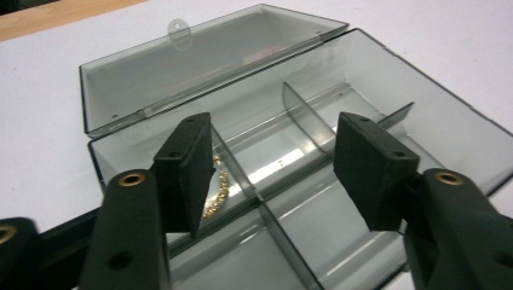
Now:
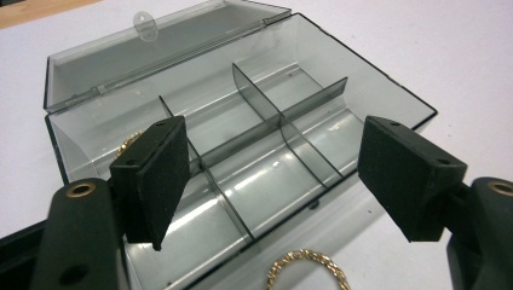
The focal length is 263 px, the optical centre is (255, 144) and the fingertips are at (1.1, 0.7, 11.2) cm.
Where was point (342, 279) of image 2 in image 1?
out of view
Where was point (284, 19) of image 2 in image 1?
[342, 35]
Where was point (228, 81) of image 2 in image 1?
[275, 100]
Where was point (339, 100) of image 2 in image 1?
[398, 126]
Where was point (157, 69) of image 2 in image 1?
[207, 90]
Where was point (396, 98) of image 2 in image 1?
[475, 129]
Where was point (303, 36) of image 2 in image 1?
[360, 54]
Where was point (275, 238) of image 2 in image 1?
out of view
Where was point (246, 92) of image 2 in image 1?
[296, 113]
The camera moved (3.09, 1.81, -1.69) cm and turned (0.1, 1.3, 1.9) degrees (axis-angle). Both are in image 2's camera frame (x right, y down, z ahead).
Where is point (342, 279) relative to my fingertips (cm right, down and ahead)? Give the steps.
Match in image 1: out of view, so can't triangulate
Depth ≈ 13.7 cm
Right of the camera = (x - centre x) × depth / focal length = (342 - 255) × 13.7 / 263 = 4.5 cm
Down from the camera = (y - centre y) × depth / focal length = (279 - 144) × 13.7 / 263 = 7.0 cm
From the fingertips = (right, down, depth) - fingertips = (4.5, 7.0, 13.7) - (1.1, 0.7, 11.2) = (3.4, 6.3, 2.5) cm
Would the fingertips close on that exact spot? no
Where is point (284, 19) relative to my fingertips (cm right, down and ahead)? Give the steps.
Match in image 1: (342, 35)
Lens distortion: small
Corrected for the turn = (342, 35) rotated by (-0.1, -1.3, -1.9) degrees = (332, 34)
Shift in x = 332 - 284 = 48 px
Pixels from centre = 332 - 255 = 77 px
Depth = (focal length × move right - pixels from centre × move ahead) / shift = (263 × 3.09 - 77 × (-1.69)) / 48 = (812.67 - (-130.13)) / 48 = 942.8 / 48 = 19.6 cm
Right of the camera = (x - centre x) × depth / focal length = (284 - 255) × 19.6 / 263 = 2.2 cm
Down from the camera = (y - centre y) × depth / focal length = (19 - 144) × 19.6 / 263 = -9.3 cm
From the fingertips = (right, down, depth) - fingertips = (2.2, -9.3, 19.6) - (1.1, 0.7, 11.2) = (1.1, -10.0, 8.4) cm
Would the fingertips close on that exact spot? no
